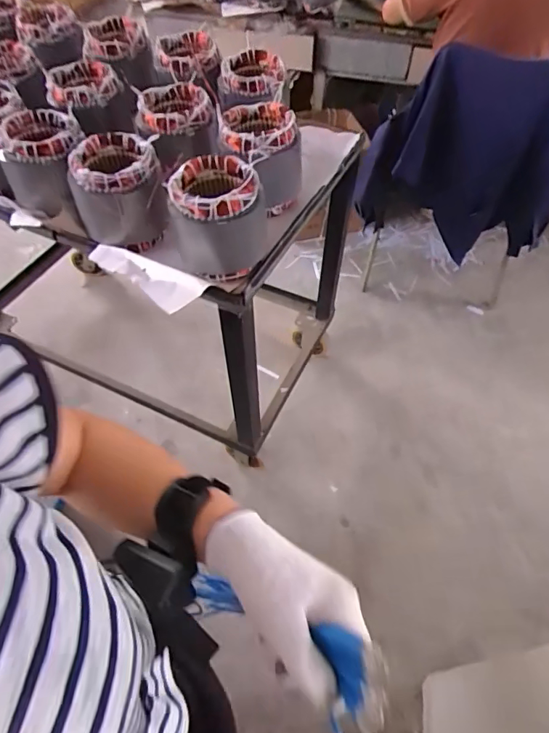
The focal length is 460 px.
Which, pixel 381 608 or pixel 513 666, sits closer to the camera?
pixel 513 666

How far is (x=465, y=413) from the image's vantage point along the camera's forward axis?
1.66 metres

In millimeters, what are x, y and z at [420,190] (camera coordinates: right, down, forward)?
(522, -629, 1654)

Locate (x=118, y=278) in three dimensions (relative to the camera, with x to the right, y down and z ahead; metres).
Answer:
(-0.658, -0.371, 1.948)

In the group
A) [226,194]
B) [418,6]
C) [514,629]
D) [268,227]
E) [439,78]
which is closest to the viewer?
[226,194]

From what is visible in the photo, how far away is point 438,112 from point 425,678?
61.89 inches

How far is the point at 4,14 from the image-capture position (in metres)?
1.11

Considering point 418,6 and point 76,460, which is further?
point 418,6

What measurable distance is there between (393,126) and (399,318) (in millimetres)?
733

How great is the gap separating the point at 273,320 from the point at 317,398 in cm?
33.4

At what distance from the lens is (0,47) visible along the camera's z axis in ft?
3.33

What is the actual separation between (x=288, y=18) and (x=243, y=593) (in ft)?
6.89

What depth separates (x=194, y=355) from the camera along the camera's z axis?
1.87 m

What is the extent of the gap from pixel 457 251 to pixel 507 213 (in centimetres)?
22.7

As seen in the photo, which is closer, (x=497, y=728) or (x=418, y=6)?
(x=497, y=728)

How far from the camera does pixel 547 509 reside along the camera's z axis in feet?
4.82

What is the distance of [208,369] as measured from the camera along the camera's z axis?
1.84 metres

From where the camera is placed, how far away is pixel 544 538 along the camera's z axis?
54.42 inches

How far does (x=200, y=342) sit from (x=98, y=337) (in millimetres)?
533

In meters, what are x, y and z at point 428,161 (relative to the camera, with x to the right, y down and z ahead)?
(0.519, -0.688, 1.559)

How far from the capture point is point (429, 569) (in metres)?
1.32

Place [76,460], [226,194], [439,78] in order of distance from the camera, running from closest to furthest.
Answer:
[76,460] → [226,194] → [439,78]

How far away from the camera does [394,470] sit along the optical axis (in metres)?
1.49
